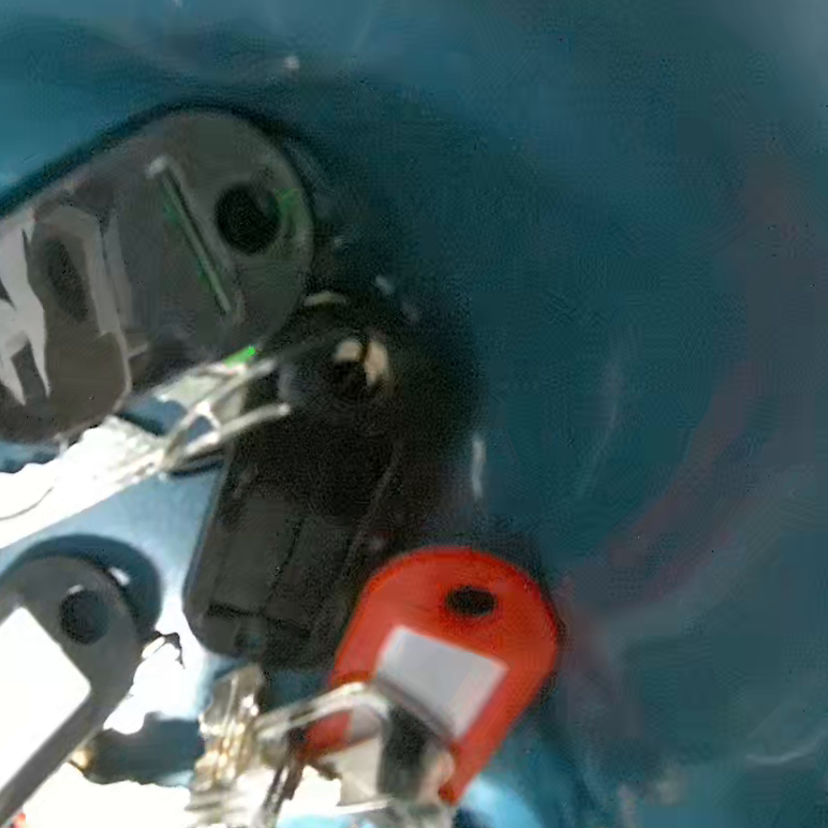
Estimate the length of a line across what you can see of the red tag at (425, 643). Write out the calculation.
Real span ≈ 2.5 cm
Edge pixels: (360, 596), (521, 713)
Span in the image = sqrt((521 - 360)^2 + (713 - 596)^2) = 199 px
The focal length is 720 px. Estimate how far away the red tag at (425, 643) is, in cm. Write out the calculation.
Depth = focal length * real span / span in the image = 720 * 2.5 / 199 = 9.0 cm
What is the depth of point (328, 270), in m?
0.079
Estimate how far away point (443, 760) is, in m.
0.093
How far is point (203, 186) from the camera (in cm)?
7.1
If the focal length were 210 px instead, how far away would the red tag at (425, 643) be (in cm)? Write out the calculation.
Depth = focal length * real span / span in the image = 210 * 2.5 / 199 = 2.6 cm
